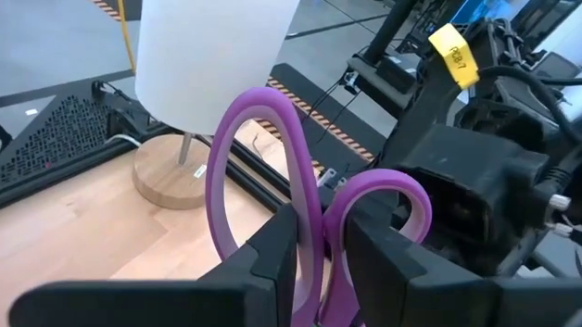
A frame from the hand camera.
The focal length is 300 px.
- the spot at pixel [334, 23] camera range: 443.7 cm.
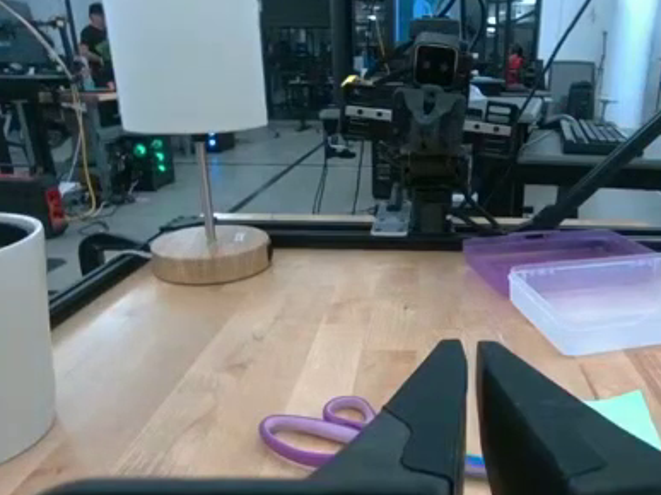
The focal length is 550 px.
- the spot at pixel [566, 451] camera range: 5.9 cm.
